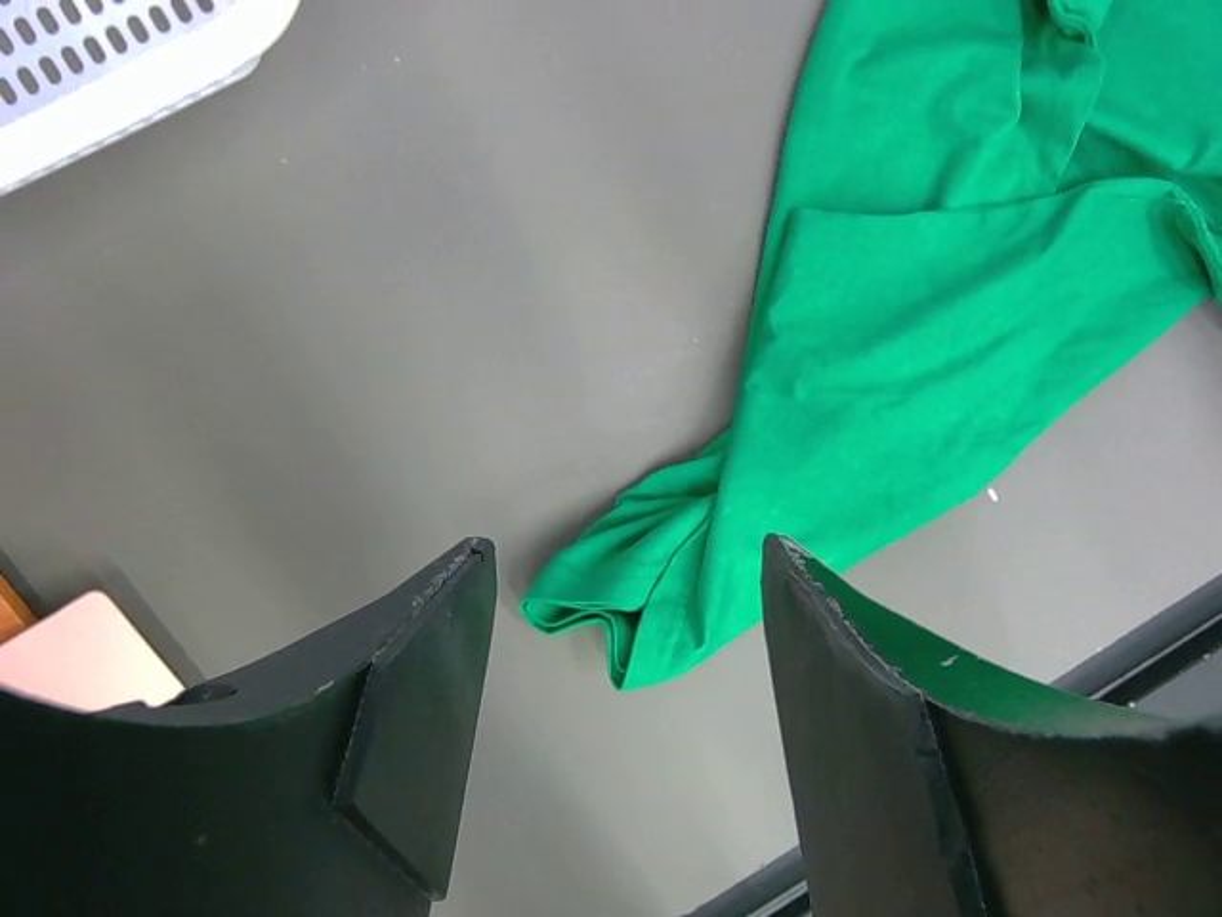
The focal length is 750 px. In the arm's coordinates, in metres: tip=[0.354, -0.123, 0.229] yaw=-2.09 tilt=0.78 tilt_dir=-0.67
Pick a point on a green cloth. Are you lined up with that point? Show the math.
Green cloth: at (999, 186)
Going straight down, the gripper lands at: (568, 455)
Offset right in the image ≈ 0.211 m
Offset up in the image ≈ 0.127 m
Image right, in the arm's axes = (cos(yaw), sin(yaw)) = (cos(-2.09), sin(-2.09)) = (-0.496, -0.868)
Image up, in the arm's axes = (-sin(yaw), cos(yaw)) = (0.868, -0.496)
Move = offset right × image right + offset up × image up = 0.211 × (-0.496, -0.868) + 0.127 × (0.868, -0.496) = (0.006, -0.246) m
Goal = tip + move = (0.354, -0.123) + (0.006, -0.246) = (0.360, -0.369) m
Length of the move = √(0.006² + (-0.246)²) = 0.246 m
Lined up (within 0.02 m)? 0.246 ≥ 0.02, so no
